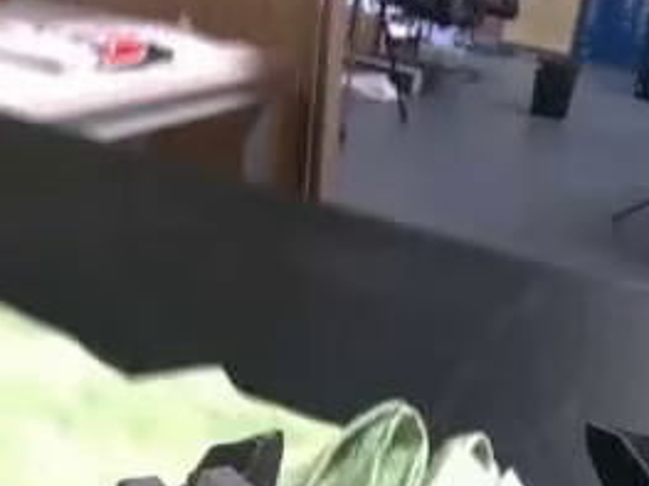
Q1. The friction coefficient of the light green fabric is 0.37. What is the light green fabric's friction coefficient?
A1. 0.37

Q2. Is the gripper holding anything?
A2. It's unclear; fabric is close to it.

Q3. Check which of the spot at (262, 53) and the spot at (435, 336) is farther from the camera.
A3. spot at (262, 53)

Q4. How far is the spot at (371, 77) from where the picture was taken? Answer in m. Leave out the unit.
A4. 5.227

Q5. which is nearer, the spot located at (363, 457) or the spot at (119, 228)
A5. spot located at (363, 457)

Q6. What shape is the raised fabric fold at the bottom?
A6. It is a rounded, arch-like loop.

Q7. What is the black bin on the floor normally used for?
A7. It is normally used for holding trash.

